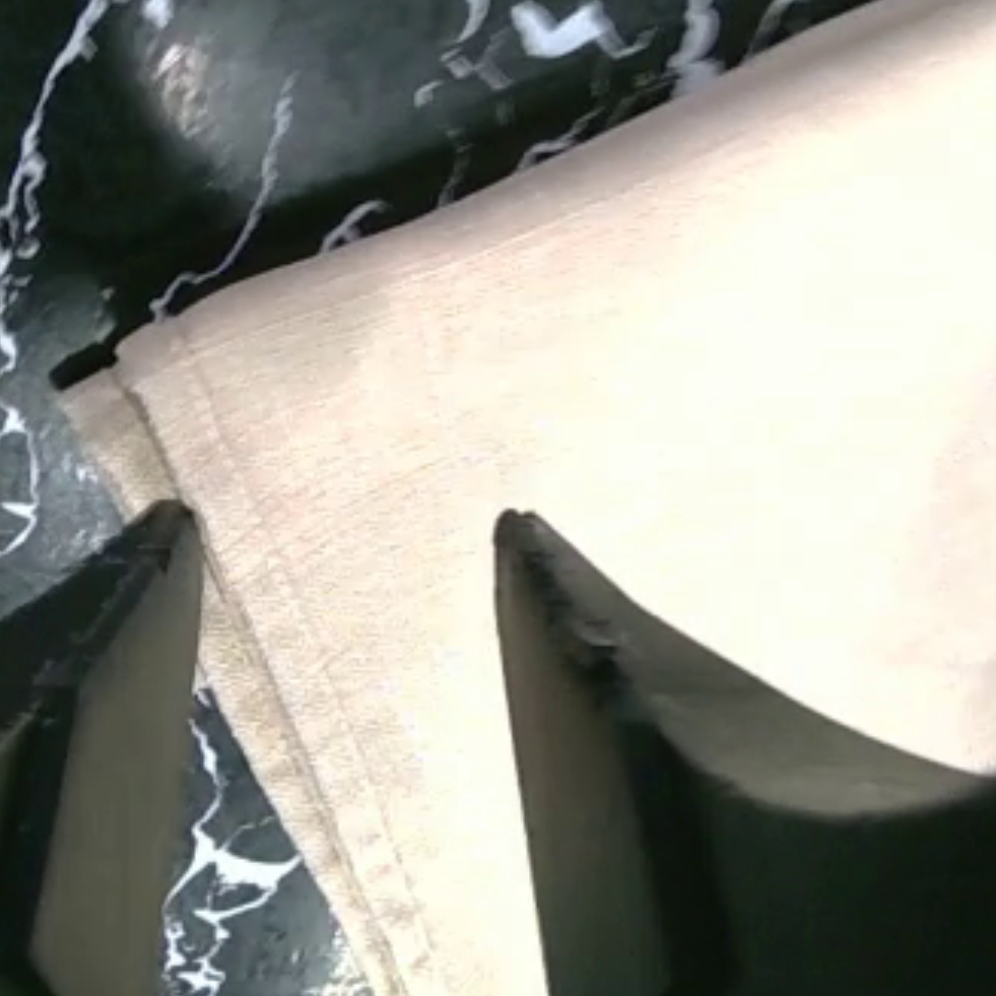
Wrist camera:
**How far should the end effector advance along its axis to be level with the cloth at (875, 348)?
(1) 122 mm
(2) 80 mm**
2

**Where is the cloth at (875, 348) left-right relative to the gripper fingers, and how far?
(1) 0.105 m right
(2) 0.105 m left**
1

